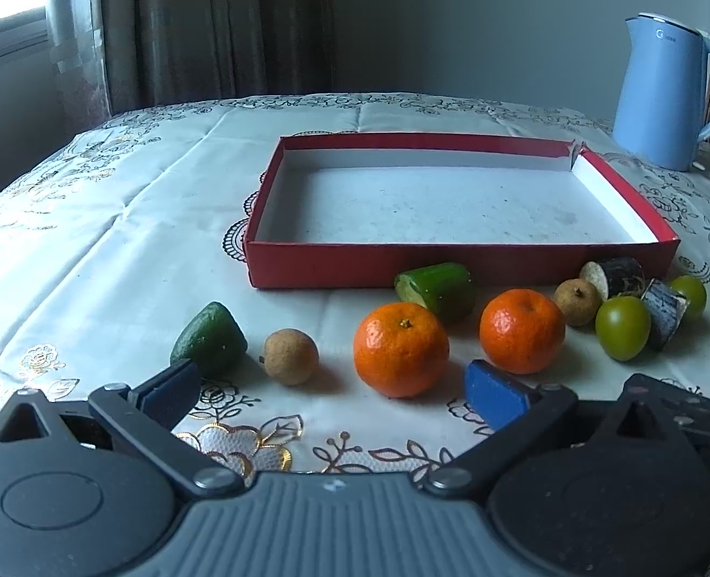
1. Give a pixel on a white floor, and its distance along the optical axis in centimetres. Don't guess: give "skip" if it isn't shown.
skip
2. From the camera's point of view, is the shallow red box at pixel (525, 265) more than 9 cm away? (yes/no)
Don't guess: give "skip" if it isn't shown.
Yes
